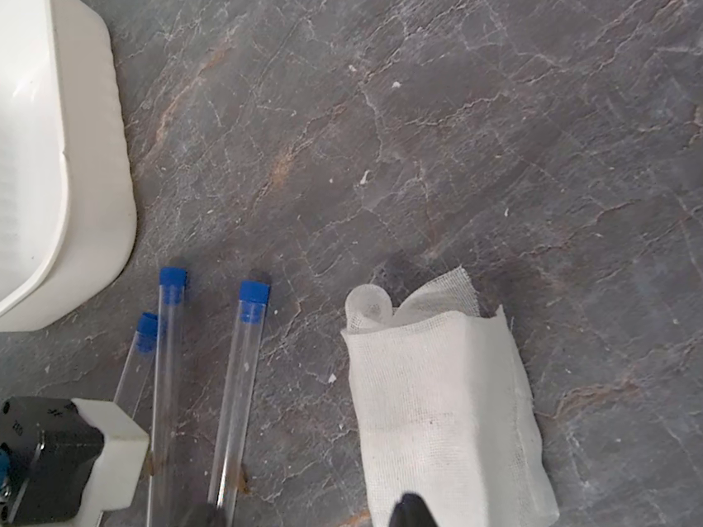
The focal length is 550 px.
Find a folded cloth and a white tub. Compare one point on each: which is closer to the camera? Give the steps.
Folded cloth: pixel (445, 421), depth: about 20.3 cm
White tub: pixel (93, 137), depth: about 36.0 cm
Depths: 20.3 < 36.0
Answer: folded cloth
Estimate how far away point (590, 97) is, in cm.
23.2
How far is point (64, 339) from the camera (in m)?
0.40
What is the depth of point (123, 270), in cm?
37.8
